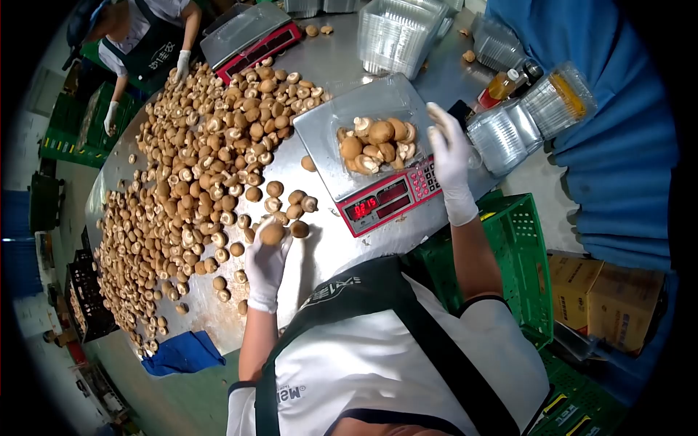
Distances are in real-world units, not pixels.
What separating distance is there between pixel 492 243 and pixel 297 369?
0.782m

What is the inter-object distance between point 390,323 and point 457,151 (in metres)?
0.260

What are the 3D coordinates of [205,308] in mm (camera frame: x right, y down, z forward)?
(-451, 289, 575)

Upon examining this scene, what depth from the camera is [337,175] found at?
456 millimetres

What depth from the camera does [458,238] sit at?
35.1 cm

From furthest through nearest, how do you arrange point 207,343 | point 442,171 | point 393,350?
point 207,343
point 442,171
point 393,350

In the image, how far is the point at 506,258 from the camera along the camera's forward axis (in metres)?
0.681

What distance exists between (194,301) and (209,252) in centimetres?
19.1

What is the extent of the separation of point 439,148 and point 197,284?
740 millimetres

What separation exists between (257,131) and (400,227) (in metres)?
0.453

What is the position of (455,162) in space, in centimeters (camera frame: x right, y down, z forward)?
(16.4, -8.4, 30.0)

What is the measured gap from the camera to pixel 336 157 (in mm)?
454

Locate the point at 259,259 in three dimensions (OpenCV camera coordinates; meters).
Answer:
(-0.156, 0.075, 0.379)

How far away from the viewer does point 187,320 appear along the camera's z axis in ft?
1.852

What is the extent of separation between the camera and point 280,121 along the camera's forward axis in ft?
1.722

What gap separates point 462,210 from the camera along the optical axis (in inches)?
12.71

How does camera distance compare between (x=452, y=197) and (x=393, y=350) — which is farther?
(x=452, y=197)

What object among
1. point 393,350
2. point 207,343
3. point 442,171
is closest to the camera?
point 393,350

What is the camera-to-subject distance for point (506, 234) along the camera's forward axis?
0.671m

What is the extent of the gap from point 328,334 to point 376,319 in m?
0.060

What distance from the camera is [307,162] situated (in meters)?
0.539

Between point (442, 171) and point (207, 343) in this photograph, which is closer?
point (442, 171)
